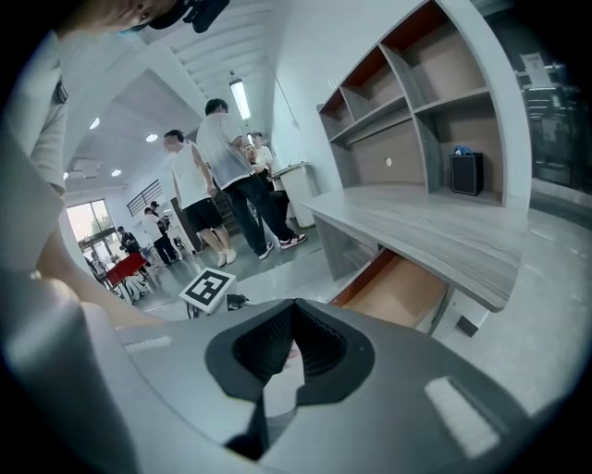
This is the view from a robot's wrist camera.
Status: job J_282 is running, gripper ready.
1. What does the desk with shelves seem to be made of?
Wood or wood-look board
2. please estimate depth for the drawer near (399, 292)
approx. 27.0 cm
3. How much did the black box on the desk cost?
Can't tell from the photo
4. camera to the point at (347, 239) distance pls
approx. 102.7 cm
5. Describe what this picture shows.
A wide, fisheye view past a gripper shows a grey desk with shelves and an open drawer, with several people standing in a bright room behind it.
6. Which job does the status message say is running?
J_282
